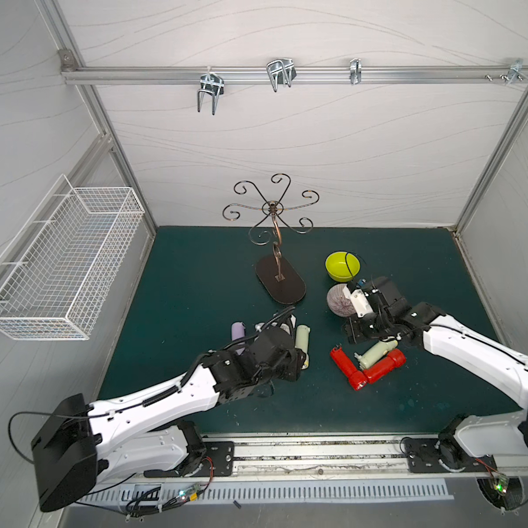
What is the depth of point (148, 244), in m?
1.224
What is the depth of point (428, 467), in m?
0.736
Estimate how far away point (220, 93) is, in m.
0.803
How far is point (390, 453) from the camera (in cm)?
76.4
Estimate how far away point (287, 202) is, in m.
0.863
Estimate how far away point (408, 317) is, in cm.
60.8
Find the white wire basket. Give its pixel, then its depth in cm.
(53, 279), 69.7 cm
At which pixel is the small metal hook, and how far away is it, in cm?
(355, 75), 79.3 cm
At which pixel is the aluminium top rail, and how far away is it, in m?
(69, 75), 0.784 m
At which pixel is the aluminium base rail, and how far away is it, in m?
(419, 455), 0.749 m
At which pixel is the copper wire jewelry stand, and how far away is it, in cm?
(272, 207), 84.2 cm
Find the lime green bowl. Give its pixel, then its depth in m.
(339, 264), 1.097 m
